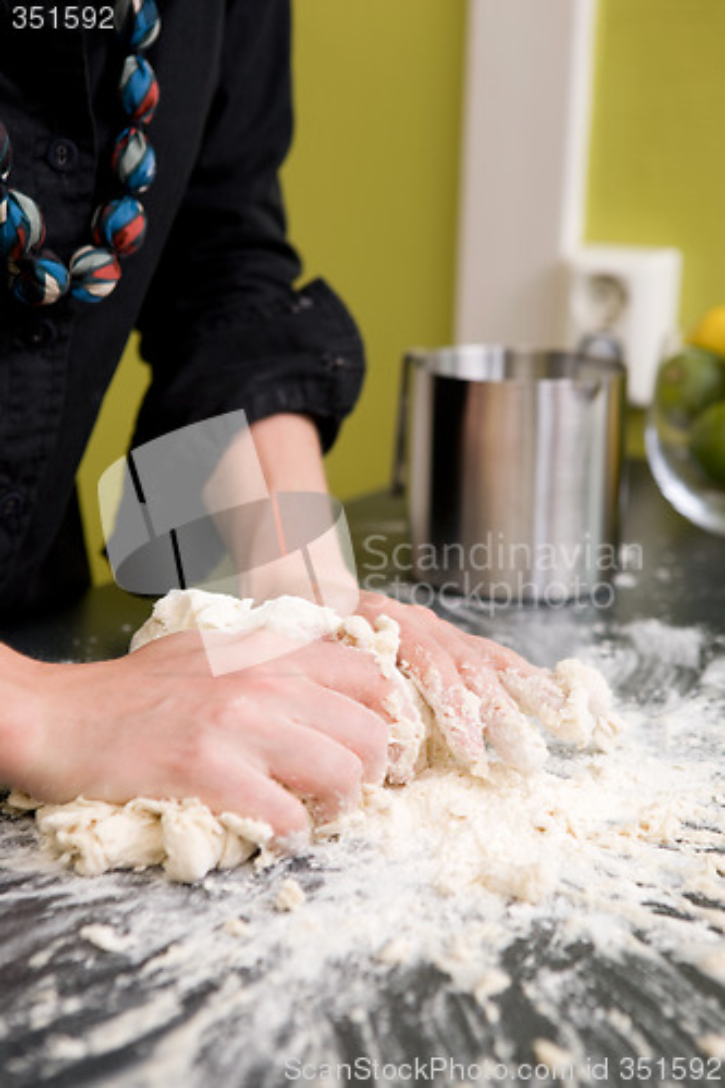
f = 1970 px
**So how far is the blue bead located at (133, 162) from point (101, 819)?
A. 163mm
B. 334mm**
B.

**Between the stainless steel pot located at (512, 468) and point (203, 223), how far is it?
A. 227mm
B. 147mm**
A.

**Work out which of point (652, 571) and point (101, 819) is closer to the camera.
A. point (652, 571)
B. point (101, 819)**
B.

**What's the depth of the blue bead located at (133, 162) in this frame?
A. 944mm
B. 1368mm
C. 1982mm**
A.

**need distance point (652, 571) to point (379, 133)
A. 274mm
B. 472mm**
B.

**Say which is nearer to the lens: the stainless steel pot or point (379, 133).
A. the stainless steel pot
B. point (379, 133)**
A.

